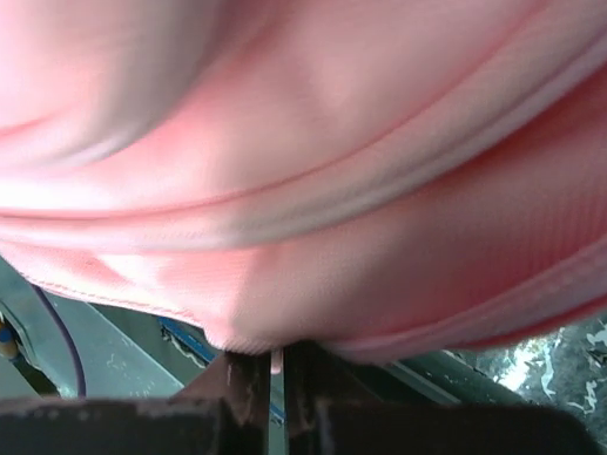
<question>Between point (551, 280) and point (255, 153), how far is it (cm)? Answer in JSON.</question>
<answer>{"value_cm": 7.0}</answer>
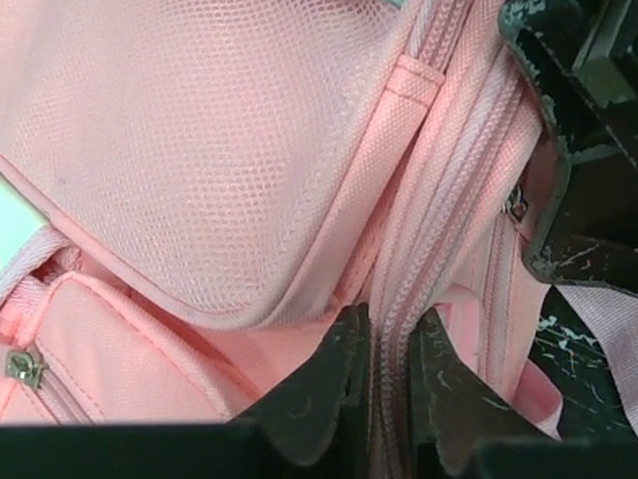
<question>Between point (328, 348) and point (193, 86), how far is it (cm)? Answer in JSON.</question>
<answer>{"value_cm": 8.6}</answer>
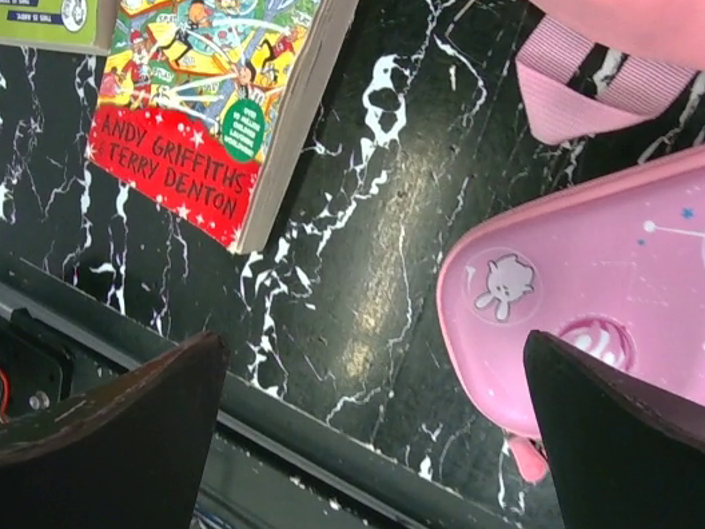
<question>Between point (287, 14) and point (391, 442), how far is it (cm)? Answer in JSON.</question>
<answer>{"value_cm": 22.4}</answer>
